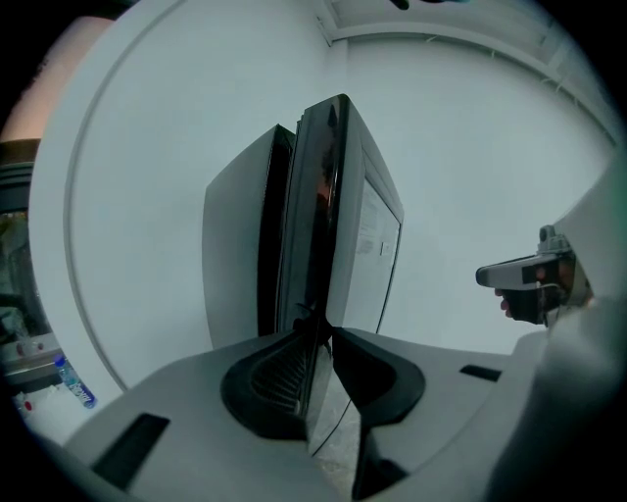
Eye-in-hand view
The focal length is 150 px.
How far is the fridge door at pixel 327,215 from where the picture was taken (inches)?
3.5 in

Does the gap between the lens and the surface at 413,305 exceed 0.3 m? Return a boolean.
true

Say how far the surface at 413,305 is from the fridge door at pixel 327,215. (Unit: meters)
0.833 m

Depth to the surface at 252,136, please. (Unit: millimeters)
421 mm

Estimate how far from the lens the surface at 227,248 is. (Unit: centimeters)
17.0 cm

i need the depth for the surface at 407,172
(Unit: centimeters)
64.8 cm

